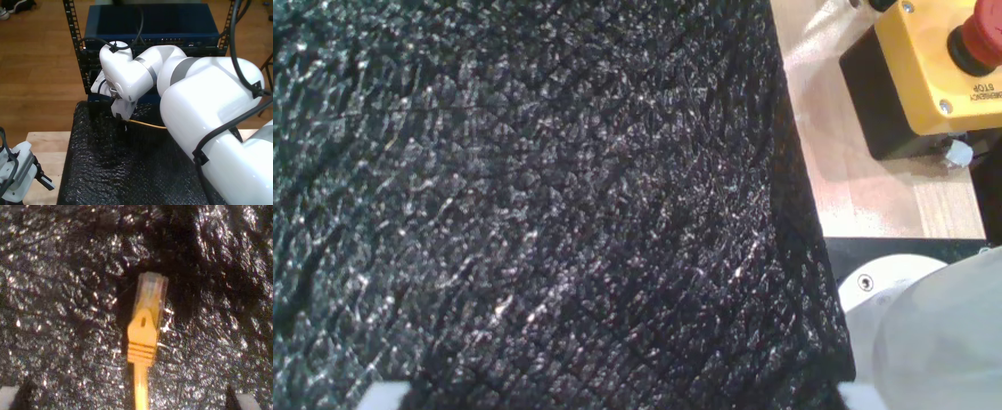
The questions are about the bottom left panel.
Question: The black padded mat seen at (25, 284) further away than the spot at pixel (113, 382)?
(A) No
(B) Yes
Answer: A

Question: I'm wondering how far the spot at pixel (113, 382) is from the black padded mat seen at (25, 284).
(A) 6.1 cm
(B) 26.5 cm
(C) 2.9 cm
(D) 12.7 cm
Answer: A

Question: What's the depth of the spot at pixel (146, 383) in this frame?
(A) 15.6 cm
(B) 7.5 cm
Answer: A

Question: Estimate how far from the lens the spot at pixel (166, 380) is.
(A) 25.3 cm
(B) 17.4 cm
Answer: B

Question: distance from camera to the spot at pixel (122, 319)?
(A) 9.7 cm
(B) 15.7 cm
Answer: B

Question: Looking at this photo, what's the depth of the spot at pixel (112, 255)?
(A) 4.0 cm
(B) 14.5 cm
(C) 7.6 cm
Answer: B

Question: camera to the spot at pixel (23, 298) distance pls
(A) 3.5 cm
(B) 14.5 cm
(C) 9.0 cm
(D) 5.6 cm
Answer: B

